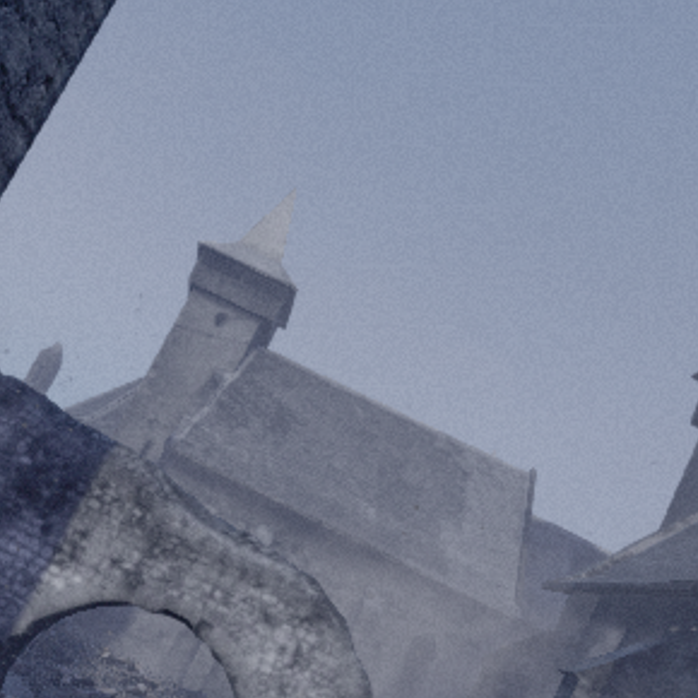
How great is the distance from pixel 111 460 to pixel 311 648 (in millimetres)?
2989

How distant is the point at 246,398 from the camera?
29.6m

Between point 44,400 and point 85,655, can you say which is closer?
point 44,400

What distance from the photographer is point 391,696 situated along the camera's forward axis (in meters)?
25.2

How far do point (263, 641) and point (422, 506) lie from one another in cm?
2162

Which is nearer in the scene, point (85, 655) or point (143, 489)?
point (143, 489)

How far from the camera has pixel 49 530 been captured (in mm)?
7806

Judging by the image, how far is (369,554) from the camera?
2634 cm

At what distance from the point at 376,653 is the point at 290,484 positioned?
21.3ft

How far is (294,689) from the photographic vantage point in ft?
24.4

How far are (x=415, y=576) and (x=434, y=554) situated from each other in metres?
1.17

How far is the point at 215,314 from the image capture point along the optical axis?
3088 cm

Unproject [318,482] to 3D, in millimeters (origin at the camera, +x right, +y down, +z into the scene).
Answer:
(-1208, 4991, 27618)

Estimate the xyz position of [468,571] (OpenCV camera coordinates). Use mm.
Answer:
(4049, 7990, 27072)

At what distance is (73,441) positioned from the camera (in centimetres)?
821

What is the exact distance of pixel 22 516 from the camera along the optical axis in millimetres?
7845

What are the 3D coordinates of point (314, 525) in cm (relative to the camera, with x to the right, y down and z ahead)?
(-131, 630, 2632)

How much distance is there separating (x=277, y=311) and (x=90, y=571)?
23814 mm

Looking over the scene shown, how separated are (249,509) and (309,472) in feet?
9.19

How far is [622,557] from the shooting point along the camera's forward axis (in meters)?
19.0
